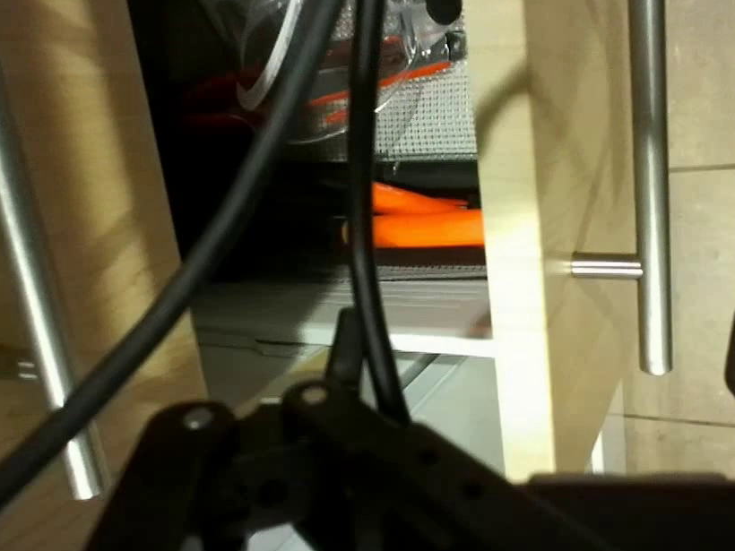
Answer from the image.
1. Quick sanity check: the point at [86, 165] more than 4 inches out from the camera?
yes
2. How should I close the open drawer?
Push its front gently, keeping the black cables clear so they don't get pinched.
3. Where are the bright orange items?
They are inside the open drawer.
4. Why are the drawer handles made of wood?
They aren't wooden; they look like silver metal bars.
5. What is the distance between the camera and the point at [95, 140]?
approx. 9.5 inches
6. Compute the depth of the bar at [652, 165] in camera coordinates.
approx. 8.4 inches
